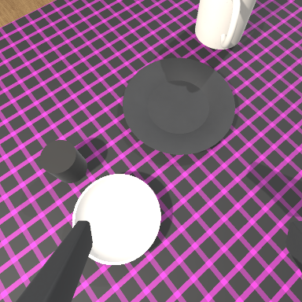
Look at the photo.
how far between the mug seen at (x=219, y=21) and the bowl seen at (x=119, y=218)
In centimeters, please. 32.1
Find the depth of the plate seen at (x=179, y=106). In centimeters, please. 36.0
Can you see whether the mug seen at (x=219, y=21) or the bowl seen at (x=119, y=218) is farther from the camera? mug
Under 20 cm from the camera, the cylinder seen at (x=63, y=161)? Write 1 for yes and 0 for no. 0
